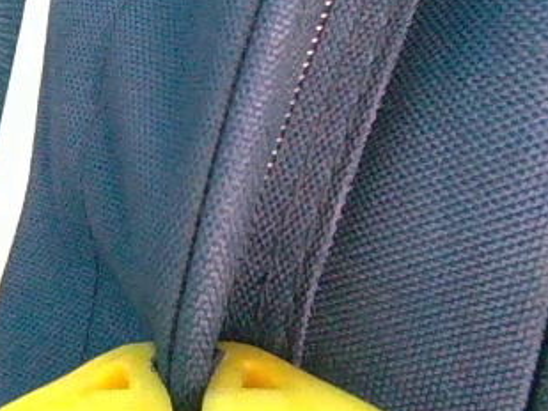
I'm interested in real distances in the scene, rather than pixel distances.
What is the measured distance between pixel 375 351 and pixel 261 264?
17 millimetres

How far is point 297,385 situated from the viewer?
0.083 m

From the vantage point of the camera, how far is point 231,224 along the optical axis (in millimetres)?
81

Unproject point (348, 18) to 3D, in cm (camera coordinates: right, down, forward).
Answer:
(0.9, -2.3, 8.6)

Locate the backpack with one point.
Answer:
[410,153]

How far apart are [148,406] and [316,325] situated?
2.7 cm

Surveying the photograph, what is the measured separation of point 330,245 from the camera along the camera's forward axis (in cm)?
9.1

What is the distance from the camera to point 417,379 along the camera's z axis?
3.51 inches

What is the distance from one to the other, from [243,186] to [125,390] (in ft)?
0.087

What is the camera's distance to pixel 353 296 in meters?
0.092

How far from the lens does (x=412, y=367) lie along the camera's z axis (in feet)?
0.293

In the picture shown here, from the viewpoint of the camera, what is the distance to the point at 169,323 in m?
0.083

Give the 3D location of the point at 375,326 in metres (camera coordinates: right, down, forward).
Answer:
(0.012, 0.015, 0.091)

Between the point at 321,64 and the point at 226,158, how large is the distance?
0.69 inches

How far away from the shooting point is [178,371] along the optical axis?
0.082 metres
